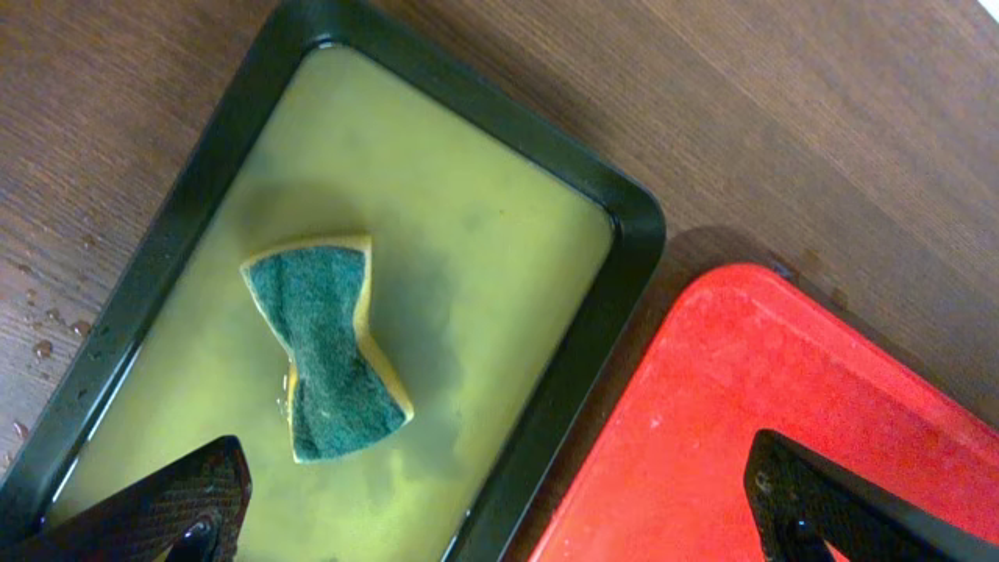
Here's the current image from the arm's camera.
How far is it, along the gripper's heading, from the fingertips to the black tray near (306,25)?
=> Roughly 0.169m ahead of the tips.
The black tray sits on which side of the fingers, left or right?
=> Looks like left.
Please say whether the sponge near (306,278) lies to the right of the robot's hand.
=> No
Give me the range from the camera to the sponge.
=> I'd estimate 0.208m.
